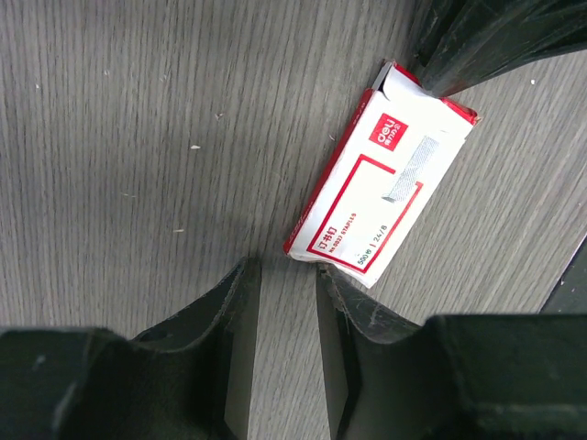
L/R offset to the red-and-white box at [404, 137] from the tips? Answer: Right: 41 millimetres.
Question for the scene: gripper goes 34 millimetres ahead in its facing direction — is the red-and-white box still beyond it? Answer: No.
